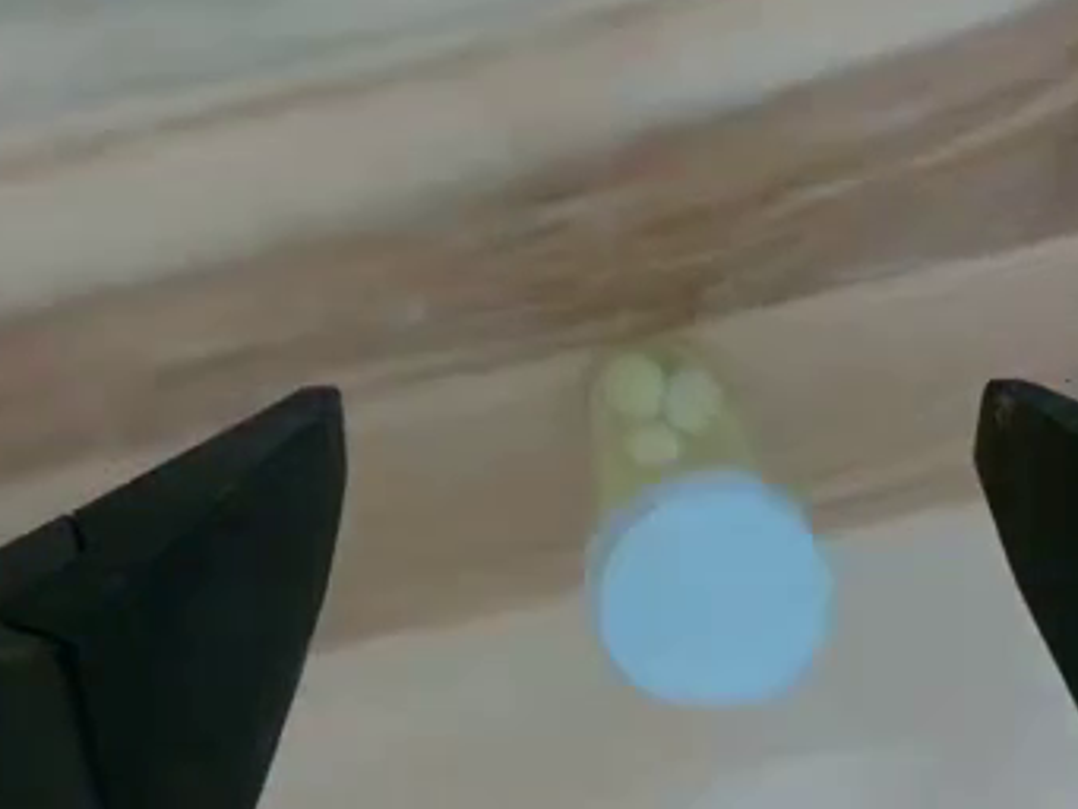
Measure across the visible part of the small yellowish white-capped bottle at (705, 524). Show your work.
Real span ≈ 2.2 cm
Endpoints: (602, 524), (804, 524)
Span in the image = 804 - 602 = 202 px
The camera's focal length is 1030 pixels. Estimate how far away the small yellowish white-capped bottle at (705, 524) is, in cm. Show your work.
Depth = focal length × real span / span in the image = 1030 × 2.2 / 202 = 11.2 cm
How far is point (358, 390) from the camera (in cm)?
17.0
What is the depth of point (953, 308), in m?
0.170
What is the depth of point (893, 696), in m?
0.188
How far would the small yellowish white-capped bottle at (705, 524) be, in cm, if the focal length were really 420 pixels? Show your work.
Depth = focal length × real span / span in the image = 420 × 2.2 / 202 = 4.6 cm
